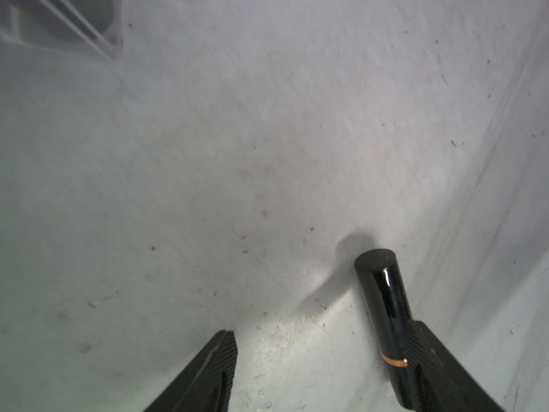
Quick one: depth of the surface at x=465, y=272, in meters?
Around 0.123 meters.
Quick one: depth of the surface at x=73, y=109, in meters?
Around 0.085 meters.
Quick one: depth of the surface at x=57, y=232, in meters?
Around 0.089 meters.
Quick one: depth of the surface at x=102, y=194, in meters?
Around 0.089 meters.
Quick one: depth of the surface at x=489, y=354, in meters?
Around 0.136 meters.
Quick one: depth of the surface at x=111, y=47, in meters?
Around 0.084 meters.
